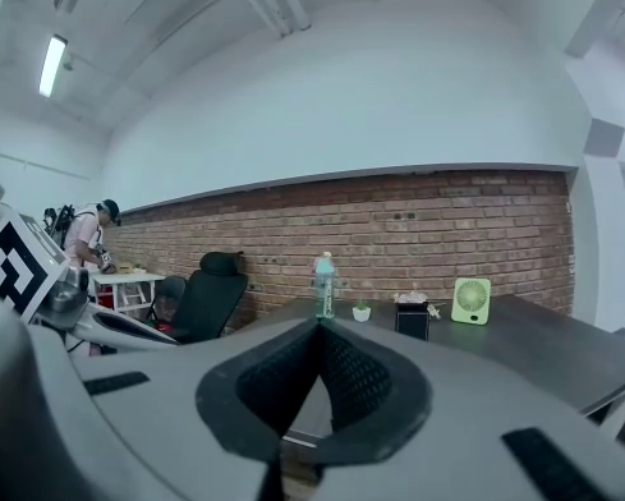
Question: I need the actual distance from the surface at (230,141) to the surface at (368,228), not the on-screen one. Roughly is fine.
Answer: 1.11 meters

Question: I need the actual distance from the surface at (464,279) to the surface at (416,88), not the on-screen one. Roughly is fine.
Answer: 1.00 meters

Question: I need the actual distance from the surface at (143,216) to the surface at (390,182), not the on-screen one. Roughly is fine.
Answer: 2.56 meters

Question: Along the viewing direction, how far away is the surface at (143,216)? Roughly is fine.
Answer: 1.85 meters

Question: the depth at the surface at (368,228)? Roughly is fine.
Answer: 1.01 meters

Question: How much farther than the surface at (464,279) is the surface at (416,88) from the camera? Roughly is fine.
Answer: 0.13 meters

